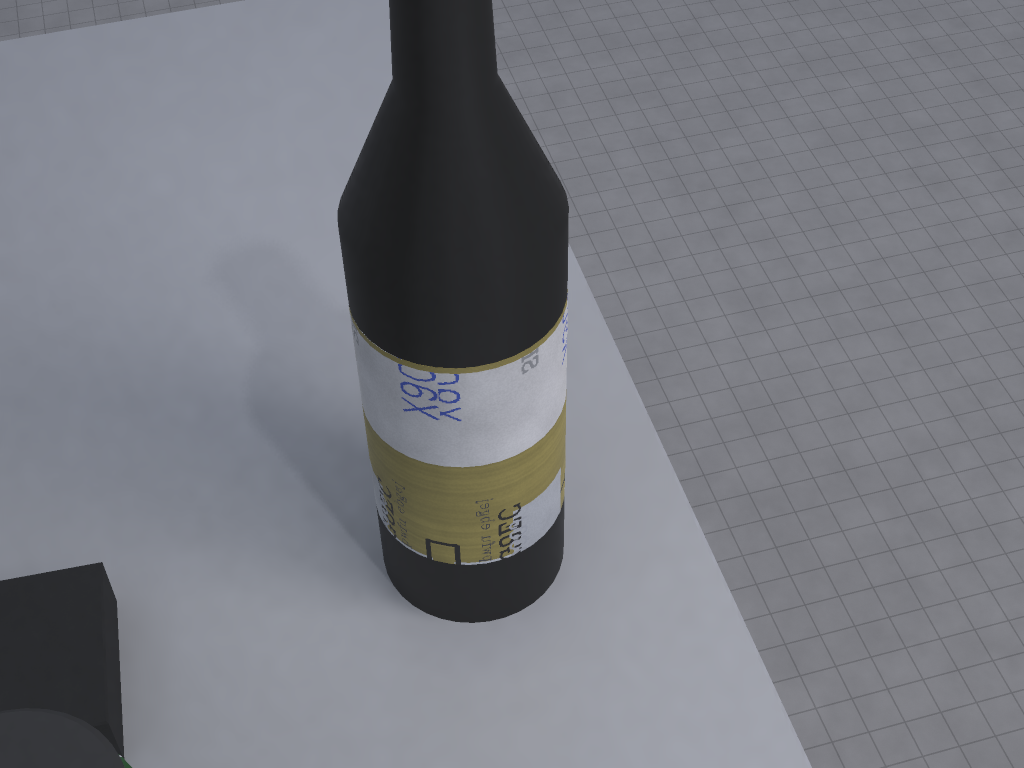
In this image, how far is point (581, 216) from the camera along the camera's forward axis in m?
1.829

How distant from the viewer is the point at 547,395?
1.705ft

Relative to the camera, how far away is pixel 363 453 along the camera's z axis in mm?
659

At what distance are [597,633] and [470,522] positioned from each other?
83 mm

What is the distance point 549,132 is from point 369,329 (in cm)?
148.8

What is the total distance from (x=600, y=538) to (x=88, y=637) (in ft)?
0.689

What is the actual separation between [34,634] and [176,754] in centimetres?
7.1

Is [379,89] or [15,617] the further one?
[379,89]

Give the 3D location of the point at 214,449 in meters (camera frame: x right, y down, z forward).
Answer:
(-0.133, 0.029, 0.662)

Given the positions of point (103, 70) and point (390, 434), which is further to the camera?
point (103, 70)

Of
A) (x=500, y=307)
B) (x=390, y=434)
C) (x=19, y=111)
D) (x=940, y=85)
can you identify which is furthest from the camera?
(x=940, y=85)

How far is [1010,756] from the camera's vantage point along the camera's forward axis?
1324 mm

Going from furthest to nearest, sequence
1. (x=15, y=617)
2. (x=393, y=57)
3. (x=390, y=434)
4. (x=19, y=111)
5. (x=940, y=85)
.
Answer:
1. (x=940, y=85)
2. (x=19, y=111)
3. (x=15, y=617)
4. (x=390, y=434)
5. (x=393, y=57)

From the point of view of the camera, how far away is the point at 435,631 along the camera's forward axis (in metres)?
0.595

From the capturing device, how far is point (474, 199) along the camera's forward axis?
1.476 ft

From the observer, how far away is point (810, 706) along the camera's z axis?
4.466 ft

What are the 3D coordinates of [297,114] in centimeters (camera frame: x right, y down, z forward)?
(-12.0, -15.1, 82.7)

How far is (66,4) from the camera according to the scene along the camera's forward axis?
2.167 meters

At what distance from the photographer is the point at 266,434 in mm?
667

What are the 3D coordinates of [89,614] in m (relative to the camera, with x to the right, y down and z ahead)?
(-0.162, 0.089, 0.569)

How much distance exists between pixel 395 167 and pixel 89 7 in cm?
187.0

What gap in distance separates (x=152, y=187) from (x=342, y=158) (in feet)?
0.334
